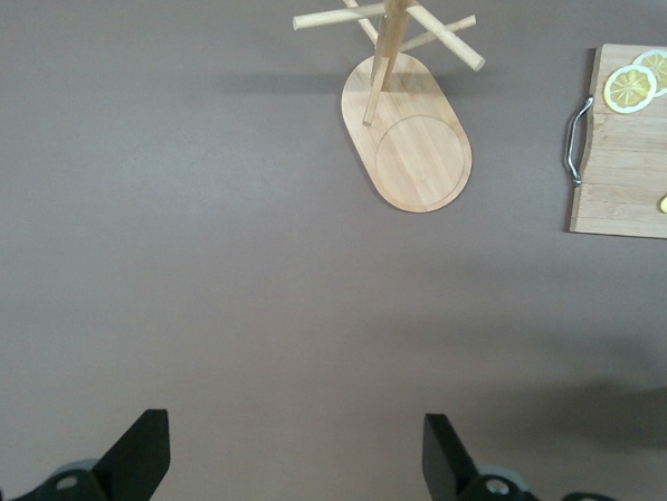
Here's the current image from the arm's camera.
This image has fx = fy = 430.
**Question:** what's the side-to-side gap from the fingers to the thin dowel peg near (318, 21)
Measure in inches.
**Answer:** right: 0.2 inches

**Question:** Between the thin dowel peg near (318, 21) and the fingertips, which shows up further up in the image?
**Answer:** the thin dowel peg near (318, 21)

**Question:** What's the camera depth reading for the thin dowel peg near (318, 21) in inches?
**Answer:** 14.6 inches

